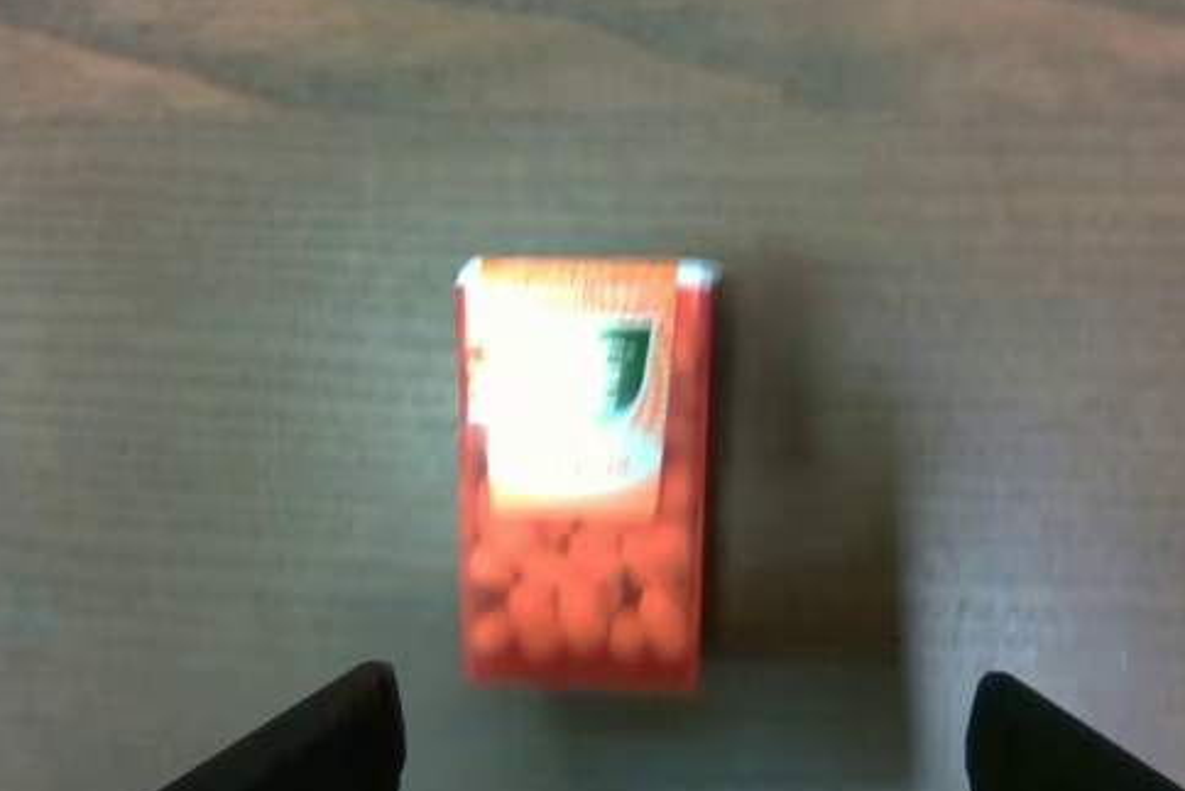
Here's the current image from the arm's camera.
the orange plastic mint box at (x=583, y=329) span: 64 mm
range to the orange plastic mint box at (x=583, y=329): 116 mm
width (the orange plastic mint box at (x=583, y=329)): 36 mm
